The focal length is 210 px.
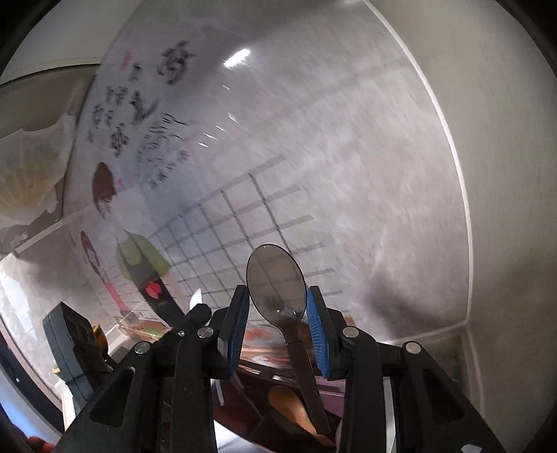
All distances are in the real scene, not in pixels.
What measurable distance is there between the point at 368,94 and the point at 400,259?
15.3 centimetres

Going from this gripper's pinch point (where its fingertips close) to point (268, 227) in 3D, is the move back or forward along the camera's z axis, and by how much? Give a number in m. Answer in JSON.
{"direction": "forward", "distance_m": 0.093}

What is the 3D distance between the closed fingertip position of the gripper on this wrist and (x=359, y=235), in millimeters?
104

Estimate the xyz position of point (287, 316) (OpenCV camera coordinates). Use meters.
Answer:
(0.007, 0.053, 0.137)

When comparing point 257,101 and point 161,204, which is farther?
point 161,204

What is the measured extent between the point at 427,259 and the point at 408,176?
0.08m

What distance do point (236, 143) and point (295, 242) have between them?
11.7 cm

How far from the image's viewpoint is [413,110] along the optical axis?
0.407ft

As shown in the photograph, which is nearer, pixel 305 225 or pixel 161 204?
pixel 305 225

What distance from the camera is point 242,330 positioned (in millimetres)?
91

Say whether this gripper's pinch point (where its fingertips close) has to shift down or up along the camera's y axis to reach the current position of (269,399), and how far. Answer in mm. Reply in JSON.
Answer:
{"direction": "down", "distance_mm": 140}

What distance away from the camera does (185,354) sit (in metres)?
0.06

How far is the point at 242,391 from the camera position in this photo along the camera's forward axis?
23.0cm

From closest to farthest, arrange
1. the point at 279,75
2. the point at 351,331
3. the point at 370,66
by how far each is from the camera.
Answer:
the point at 351,331
the point at 370,66
the point at 279,75

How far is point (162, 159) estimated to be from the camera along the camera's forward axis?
23.6 cm

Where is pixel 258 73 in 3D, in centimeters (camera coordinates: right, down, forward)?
(-1.8, -15.0, 15.4)

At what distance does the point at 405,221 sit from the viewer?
16.7cm

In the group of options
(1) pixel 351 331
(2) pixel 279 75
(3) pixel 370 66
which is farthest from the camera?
(2) pixel 279 75

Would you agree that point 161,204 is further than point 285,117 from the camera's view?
Yes

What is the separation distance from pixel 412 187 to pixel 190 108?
0.24 m

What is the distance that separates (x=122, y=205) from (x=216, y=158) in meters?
0.25

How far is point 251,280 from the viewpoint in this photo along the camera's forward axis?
161 millimetres

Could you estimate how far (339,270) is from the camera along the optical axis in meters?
0.21

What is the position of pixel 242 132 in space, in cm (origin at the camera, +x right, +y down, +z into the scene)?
(-3.3, -10.0, 18.7)

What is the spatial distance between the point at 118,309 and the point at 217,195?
80.7 centimetres

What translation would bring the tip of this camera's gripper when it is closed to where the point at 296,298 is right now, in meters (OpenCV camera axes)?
(0.012, 0.006, 0.014)

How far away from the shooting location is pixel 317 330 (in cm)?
8.8
